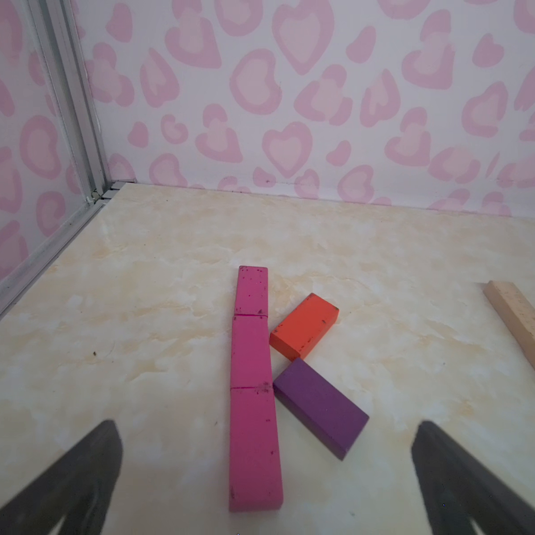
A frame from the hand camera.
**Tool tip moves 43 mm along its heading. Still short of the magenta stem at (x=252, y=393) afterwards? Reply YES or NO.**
YES

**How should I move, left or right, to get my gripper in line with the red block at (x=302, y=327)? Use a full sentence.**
With the gripper as reference, the red block at (x=302, y=327) sits to the right.

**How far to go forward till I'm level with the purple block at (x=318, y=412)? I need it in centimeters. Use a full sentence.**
The gripper's remaining advance to be level with the purple block at (x=318, y=412) is 6.9 cm.

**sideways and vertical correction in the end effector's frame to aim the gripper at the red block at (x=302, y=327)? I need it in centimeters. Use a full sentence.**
To center the red block at (x=302, y=327) on the tool axis, the gripper moves 2.9 cm right and 6.2 cm down.

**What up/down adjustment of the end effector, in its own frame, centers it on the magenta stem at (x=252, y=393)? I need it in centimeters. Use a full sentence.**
The up/down move of the end effector in its own frame that lines it up with the magenta stem at (x=252, y=393) is 7.1 cm down.

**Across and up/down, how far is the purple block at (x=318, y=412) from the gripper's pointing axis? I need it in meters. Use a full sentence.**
To center the purple block at (x=318, y=412) on the tool axis, the gripper moves 0.033 m right and 0.077 m down.

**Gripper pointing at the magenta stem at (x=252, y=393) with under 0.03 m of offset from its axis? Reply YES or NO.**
NO

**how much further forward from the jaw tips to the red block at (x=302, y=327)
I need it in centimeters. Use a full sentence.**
Moving straight along its axis, the tool tip reaches the level of the red block at (x=302, y=327) after 13.2 cm.

